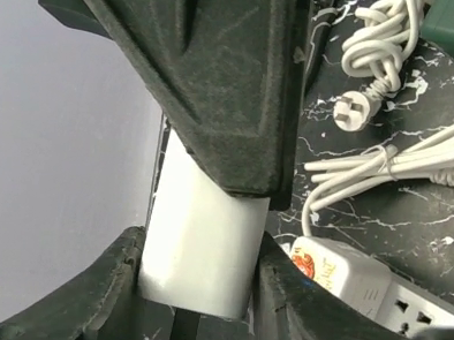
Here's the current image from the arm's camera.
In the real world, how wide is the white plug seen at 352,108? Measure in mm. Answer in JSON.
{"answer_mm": 35}
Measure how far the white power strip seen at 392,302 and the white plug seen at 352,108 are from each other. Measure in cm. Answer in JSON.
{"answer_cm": 16.2}
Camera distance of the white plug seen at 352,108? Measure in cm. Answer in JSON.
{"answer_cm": 42.4}
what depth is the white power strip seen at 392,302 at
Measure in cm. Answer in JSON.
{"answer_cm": 37.4}
